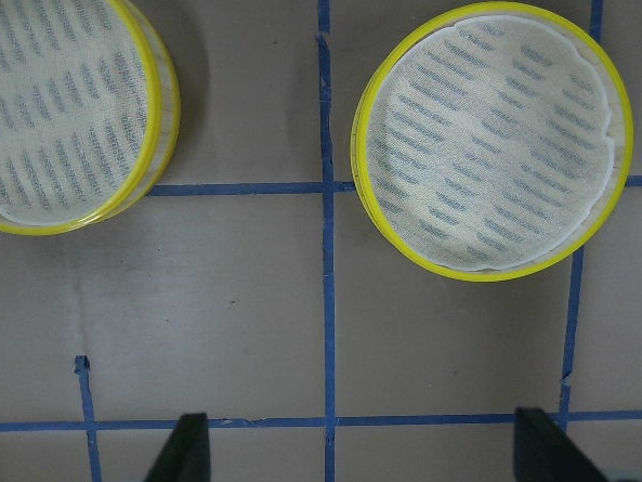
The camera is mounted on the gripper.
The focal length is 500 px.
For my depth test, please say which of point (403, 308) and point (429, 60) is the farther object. Point (403, 308), I'd say.
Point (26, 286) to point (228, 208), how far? Around 212 millimeters, point to point.
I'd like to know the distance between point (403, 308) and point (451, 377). Straight line: 88 millimeters.
